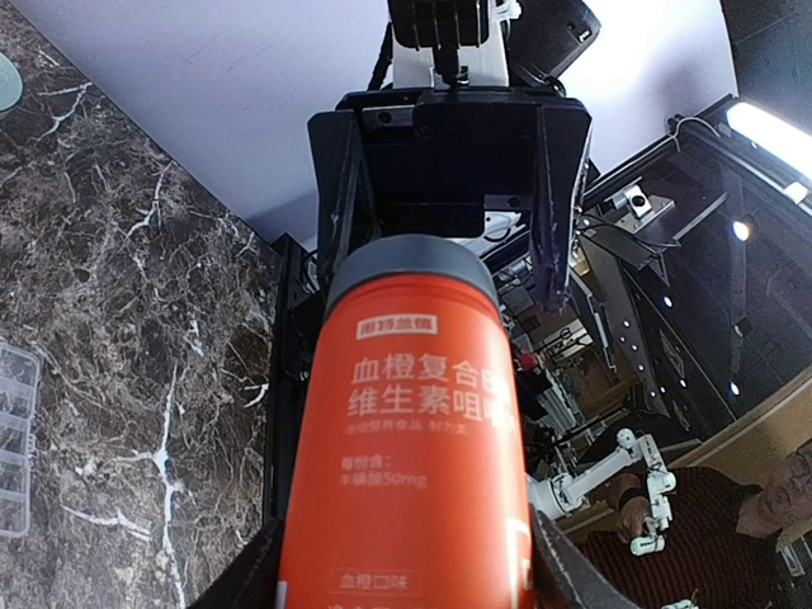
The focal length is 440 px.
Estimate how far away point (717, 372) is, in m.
4.05
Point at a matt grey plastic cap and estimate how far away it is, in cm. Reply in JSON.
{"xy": [404, 254], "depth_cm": 11.2}
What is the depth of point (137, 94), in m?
0.53
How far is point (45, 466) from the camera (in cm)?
21.3
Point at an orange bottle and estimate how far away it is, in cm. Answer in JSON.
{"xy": [407, 514], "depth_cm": 6.6}
